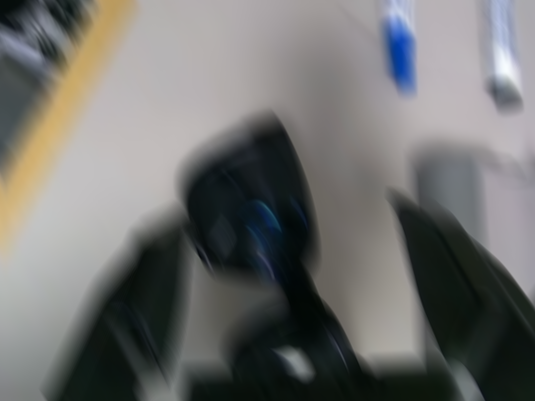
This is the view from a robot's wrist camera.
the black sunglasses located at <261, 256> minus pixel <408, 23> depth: -4.8 cm
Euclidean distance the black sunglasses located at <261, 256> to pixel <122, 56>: 11.4 cm
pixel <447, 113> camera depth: 22.5 cm
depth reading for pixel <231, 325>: 16.6 cm
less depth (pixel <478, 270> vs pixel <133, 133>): Pixel <478, 270>
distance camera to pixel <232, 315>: 16.7 cm
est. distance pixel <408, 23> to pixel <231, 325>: 19.3 cm
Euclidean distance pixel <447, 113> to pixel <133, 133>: 18.4 cm
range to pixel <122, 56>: 17.0 cm
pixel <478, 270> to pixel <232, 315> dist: 11.2 cm
